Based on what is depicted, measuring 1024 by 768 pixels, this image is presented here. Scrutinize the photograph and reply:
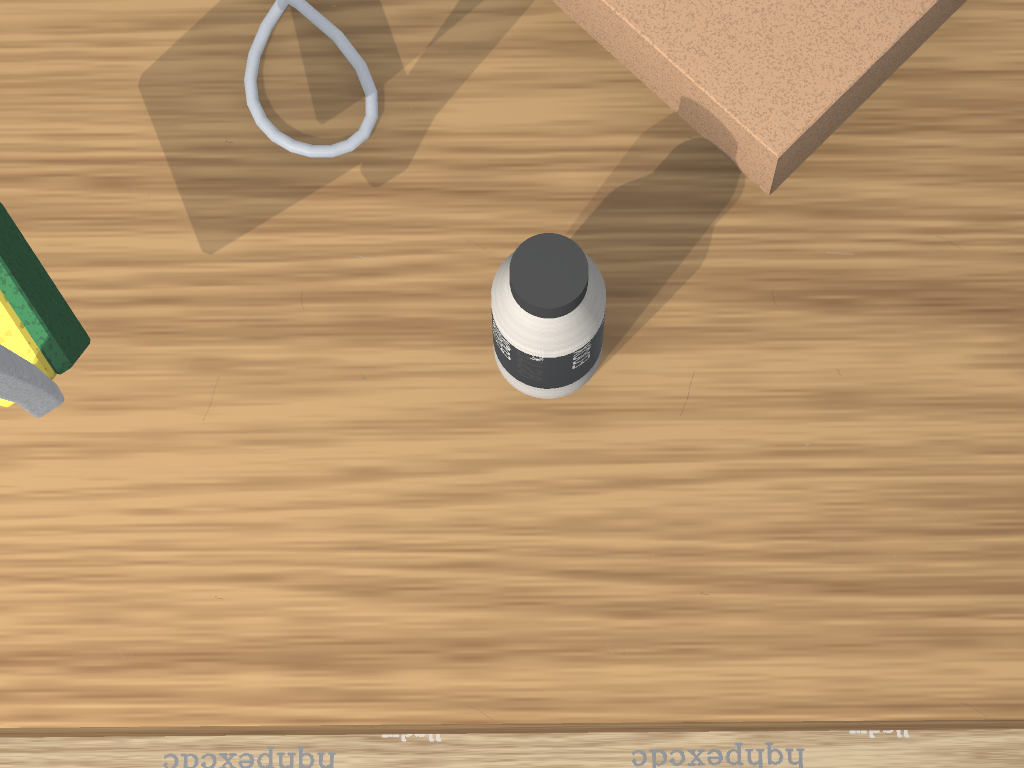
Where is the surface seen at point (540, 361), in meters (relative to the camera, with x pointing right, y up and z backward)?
(0.011, 0.009, -1.071)

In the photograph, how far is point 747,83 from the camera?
1110 millimetres

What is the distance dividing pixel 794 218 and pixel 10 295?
37.9cm

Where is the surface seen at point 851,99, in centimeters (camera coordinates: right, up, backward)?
(14.0, 11.8, -113.1)

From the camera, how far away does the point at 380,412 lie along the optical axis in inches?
44.17

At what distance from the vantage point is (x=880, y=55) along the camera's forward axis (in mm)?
1113

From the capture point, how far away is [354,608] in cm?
110.0

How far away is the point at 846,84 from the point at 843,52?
0.046 ft

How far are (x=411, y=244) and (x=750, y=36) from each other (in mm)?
164

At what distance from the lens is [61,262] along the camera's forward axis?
3.742 ft

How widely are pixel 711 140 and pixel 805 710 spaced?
242mm

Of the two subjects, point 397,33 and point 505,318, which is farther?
point 397,33

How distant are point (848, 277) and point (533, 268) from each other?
0.167 meters

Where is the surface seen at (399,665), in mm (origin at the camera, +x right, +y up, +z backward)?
(-45, -112, -1094)

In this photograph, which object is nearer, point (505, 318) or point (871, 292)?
point (505, 318)

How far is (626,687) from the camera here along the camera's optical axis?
42.93 inches

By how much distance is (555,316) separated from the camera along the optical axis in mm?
1039

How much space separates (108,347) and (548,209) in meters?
0.191

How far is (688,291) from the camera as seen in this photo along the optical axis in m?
1.135

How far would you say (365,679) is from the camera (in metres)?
1.092
